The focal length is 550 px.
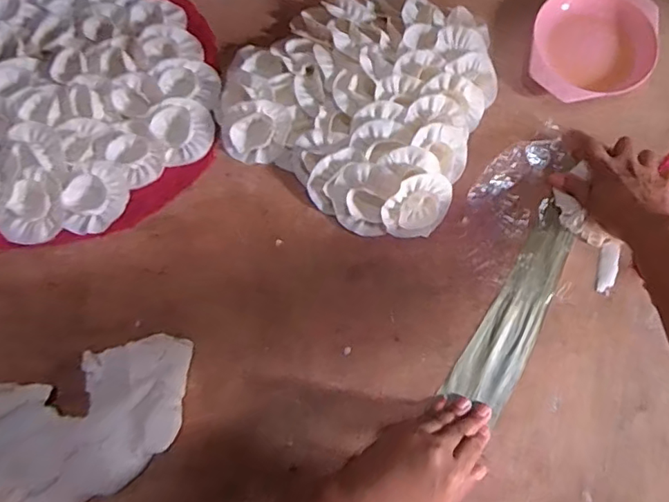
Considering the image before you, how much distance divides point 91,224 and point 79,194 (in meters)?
0.033

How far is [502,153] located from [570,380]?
0.236 metres

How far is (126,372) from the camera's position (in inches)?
20.93

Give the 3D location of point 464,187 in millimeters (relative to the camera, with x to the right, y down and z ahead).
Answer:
(141, -69, 577)

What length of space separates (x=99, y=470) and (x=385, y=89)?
1.404 feet

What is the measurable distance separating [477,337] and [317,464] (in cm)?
18.2

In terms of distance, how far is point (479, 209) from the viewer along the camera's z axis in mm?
562

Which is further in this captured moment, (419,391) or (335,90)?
(335,90)

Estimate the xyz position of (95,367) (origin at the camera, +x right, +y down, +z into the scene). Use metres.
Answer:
(-0.201, 0.096, 0.542)

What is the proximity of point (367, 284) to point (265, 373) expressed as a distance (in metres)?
0.124

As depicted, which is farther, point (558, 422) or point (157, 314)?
point (157, 314)

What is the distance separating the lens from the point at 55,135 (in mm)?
610

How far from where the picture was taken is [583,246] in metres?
0.552

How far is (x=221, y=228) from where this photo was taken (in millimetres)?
593

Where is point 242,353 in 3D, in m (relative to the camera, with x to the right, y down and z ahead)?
(-0.080, 0.091, 0.553)

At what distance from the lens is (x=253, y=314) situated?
0.563 m

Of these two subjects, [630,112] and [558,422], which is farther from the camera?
[630,112]

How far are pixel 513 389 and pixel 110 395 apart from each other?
0.355m

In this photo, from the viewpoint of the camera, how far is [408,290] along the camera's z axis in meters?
0.556

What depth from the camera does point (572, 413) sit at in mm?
514

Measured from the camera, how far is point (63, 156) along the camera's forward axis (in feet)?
1.995
